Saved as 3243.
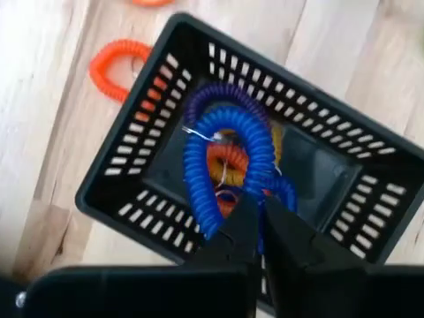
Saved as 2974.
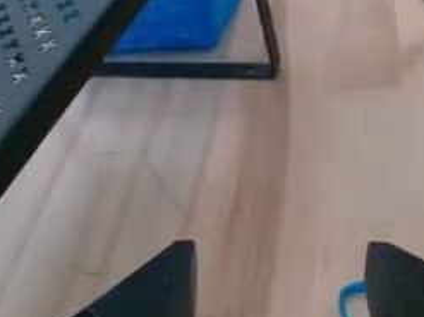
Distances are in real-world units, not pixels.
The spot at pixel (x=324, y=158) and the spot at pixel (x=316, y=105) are 46 millimeters apart.
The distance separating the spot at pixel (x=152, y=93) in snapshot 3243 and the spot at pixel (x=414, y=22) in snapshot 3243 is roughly 177 millimeters.
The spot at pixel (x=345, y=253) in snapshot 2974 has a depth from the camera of 257 millimeters.
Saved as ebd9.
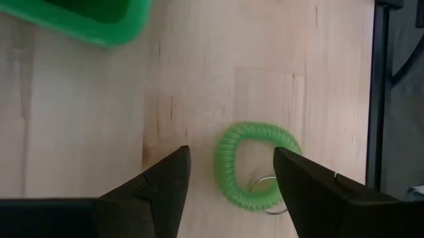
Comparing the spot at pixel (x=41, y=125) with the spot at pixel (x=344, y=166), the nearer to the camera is the spot at pixel (x=41, y=125).
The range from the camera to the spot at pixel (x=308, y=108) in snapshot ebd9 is 126 millimeters.
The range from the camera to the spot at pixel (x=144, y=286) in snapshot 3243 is 35 millimeters.
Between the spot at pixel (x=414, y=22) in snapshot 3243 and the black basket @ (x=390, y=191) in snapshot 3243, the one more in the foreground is the black basket @ (x=390, y=191) in snapshot 3243.
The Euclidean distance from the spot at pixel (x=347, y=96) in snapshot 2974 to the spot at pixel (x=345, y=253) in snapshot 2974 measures 115 millimeters.
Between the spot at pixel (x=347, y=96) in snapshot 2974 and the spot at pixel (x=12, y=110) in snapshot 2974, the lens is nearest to the spot at pixel (x=12, y=110) in snapshot 2974.
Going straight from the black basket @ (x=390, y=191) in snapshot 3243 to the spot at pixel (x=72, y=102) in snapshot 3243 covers 209 millimeters.
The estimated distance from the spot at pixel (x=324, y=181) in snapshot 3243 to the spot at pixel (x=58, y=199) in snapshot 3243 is 186 millimeters.
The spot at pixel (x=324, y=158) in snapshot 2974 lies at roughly 304 millimeters from the camera.
